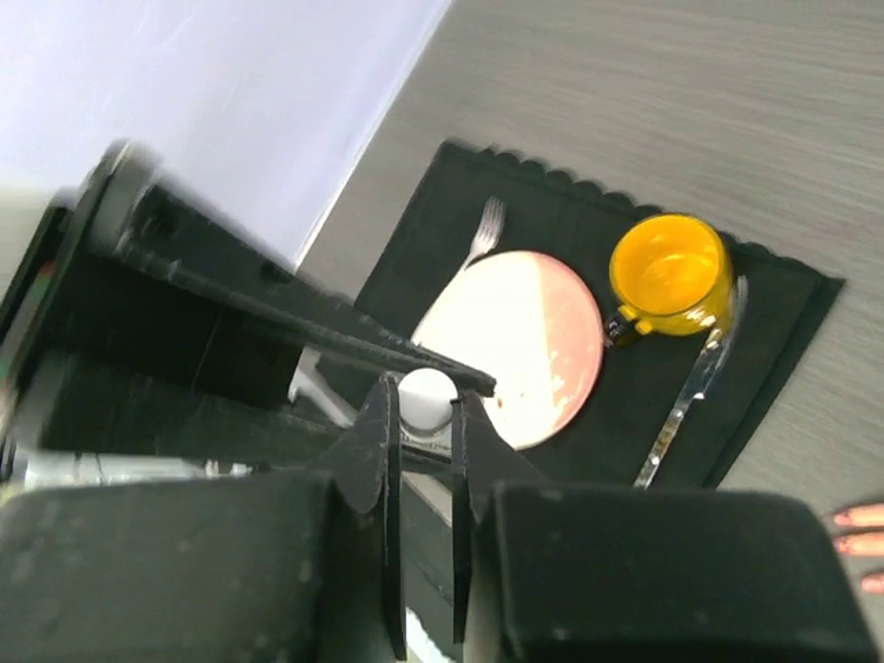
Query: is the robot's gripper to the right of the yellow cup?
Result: No.
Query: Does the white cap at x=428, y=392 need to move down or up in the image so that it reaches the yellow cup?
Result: Up.
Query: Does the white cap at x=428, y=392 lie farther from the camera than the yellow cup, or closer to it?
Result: Closer.
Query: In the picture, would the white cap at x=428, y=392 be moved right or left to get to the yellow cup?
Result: Right.
